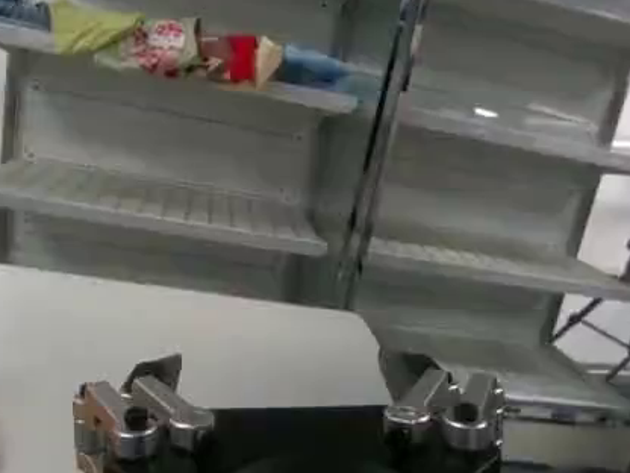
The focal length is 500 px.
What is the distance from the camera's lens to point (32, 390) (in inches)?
15.92

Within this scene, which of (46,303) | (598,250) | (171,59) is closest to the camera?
(46,303)

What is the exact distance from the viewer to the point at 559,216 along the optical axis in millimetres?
1753

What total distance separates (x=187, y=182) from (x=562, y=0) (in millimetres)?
1085

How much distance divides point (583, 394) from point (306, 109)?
1214 mm

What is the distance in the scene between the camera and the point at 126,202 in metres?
1.258

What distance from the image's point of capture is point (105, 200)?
1.236 meters

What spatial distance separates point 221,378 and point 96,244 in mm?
1199

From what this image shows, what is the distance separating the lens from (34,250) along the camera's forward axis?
1.498 metres

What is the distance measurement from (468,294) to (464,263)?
0.336 meters

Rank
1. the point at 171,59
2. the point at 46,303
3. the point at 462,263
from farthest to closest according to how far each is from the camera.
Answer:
the point at 462,263 → the point at 171,59 → the point at 46,303

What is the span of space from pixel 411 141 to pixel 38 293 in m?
1.162

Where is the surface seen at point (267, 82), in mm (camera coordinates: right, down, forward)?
(-112, -351, 1159)

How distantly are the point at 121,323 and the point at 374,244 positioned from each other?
2.836ft

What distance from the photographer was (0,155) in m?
1.359

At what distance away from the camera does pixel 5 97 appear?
1334 millimetres

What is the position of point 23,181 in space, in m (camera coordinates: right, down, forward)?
(-0.749, -0.143, 1.230)

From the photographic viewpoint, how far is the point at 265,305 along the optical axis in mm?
685

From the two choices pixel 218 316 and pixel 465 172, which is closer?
pixel 218 316

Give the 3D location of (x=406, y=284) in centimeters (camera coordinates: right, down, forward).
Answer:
(28.4, 15.1, 160.6)

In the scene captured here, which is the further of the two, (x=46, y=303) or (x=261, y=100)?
(x=261, y=100)

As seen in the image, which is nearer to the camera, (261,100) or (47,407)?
(47,407)

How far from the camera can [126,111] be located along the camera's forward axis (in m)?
1.459
